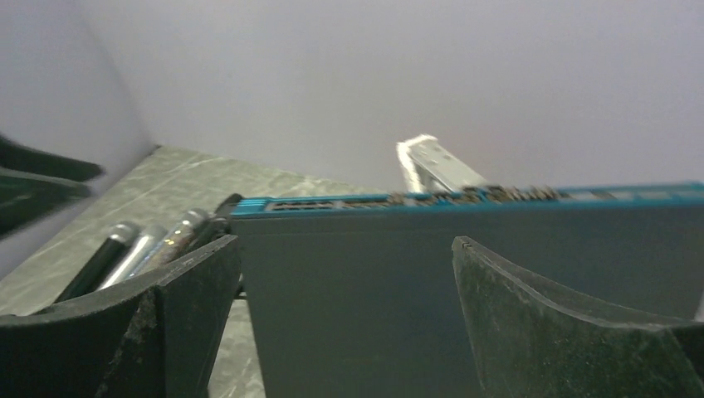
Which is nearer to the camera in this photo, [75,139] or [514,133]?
[514,133]

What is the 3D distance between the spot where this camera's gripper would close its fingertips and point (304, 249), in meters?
0.19

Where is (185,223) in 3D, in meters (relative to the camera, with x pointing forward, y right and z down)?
(0.658, -0.317, 0.048)

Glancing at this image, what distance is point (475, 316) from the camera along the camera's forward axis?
0.12 metres

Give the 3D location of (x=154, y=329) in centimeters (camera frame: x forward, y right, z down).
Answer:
(8.8, -5.0, 3.2)

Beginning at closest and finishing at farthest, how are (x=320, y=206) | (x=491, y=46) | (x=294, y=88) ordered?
(x=320, y=206) → (x=491, y=46) → (x=294, y=88)

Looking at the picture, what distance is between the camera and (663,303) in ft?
1.12

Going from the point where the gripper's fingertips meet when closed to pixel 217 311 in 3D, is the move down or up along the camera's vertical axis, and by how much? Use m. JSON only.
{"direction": "down", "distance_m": 0.021}

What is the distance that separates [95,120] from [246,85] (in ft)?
1.22

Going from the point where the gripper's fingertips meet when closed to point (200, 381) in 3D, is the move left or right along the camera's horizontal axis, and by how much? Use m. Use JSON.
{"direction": "left", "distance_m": 0.044}

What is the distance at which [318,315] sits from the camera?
0.36 m

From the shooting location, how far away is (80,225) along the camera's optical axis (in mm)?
727

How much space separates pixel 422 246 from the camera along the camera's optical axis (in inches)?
12.84

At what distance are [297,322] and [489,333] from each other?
28.7 centimetres

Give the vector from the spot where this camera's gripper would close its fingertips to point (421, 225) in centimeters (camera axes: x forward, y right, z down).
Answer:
(17.0, 6.1, 0.6)

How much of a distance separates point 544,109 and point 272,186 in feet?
1.75

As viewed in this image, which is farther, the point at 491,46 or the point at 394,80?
the point at 394,80

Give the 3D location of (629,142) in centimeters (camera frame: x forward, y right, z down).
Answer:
(51.1, 38.9, -7.9)

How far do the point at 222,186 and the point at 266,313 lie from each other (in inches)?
19.55

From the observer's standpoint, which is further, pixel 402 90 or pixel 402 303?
pixel 402 90

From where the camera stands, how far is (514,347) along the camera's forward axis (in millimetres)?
89

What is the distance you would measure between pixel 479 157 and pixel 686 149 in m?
0.28

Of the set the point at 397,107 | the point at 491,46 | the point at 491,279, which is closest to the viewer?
the point at 491,279

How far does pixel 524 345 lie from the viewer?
0.273 feet

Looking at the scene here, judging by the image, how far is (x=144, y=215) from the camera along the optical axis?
29.14 inches

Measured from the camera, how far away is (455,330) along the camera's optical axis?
14.18 inches

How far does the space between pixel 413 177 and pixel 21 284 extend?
72.2 cm
